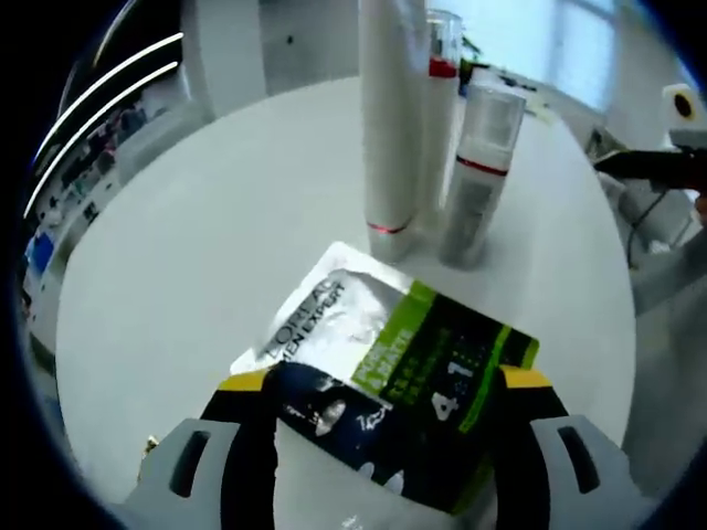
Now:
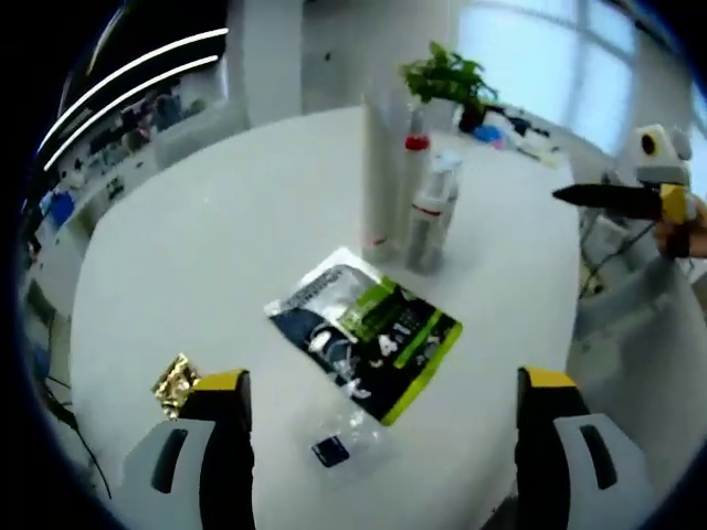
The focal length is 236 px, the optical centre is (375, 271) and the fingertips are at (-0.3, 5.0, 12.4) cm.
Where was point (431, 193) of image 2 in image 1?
[493, 138]
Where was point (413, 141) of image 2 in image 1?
[438, 66]
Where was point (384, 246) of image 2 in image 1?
[406, 232]
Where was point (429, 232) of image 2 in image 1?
[487, 204]
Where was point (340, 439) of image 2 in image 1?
out of view
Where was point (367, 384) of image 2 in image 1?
[422, 470]
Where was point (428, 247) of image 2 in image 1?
[481, 229]
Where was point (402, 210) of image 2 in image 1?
[426, 174]
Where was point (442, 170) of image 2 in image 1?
[508, 98]
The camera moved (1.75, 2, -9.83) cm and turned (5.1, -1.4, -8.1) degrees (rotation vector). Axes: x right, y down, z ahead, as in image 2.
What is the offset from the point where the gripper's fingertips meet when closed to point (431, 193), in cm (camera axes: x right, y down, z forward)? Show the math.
Same point in image 1: (493, 138)
Lens distortion: too large to triangulate
Depth ≈ 18.8 cm
Right of the camera ≈ 4.7 cm
Down from the camera ≈ -6.6 cm
From the fingertips = (right, down, depth) − fingertips = (4.7, -6.6, 18.8) − (-0.3, 5.0, 12.4) = (5.0, -11.6, 6.4) cm
Between the fingers? no
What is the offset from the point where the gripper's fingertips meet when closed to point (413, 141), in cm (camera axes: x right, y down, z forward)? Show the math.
Same point in image 1: (438, 66)
Lens distortion: too large to triangulate
Depth ≈ 20.1 cm
Right of the camera ≈ 3.7 cm
Down from the camera ≈ -12.6 cm
From the fingertips = (right, down, depth) − fingertips = (3.7, -12.6, 20.1) − (-0.3, 5.0, 12.4) = (4.0, -17.6, 7.7) cm
Between the fingers? no
